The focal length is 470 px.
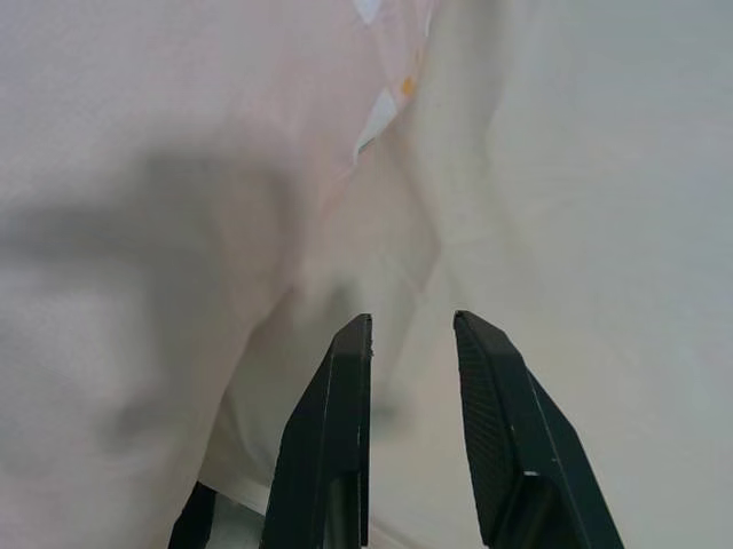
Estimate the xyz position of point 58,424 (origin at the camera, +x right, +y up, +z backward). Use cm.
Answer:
(-7.5, -3.8, -11.0)

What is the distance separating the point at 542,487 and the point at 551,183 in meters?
0.213

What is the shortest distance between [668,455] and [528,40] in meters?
0.242

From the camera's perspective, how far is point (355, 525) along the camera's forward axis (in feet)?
0.227

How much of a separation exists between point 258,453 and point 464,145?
188mm

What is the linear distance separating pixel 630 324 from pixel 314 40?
0.193 meters

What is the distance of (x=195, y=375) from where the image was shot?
0.434ft

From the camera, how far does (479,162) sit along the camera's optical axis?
25.3 cm

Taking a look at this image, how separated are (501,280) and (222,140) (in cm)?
15.3

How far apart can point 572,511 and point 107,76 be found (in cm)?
13.1

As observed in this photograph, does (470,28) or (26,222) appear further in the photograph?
(470,28)

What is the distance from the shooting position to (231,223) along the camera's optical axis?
132 mm

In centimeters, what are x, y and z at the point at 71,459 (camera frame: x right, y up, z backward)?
(-7.3, -4.8, -11.3)

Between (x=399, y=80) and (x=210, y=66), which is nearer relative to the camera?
(x=210, y=66)

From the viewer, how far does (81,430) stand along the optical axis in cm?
11.3

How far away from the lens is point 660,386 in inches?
8.38

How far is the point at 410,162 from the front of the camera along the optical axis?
9.66 inches

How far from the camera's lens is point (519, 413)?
7.4 centimetres

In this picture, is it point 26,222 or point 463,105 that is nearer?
point 26,222

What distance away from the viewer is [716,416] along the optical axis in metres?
0.208

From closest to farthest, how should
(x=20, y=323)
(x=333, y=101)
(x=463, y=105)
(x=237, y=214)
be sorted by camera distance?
(x=20, y=323), (x=237, y=214), (x=333, y=101), (x=463, y=105)

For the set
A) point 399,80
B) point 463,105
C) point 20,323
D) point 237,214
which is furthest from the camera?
point 463,105

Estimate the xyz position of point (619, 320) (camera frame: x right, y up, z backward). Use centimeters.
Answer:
(12.2, -2.7, -22.4)
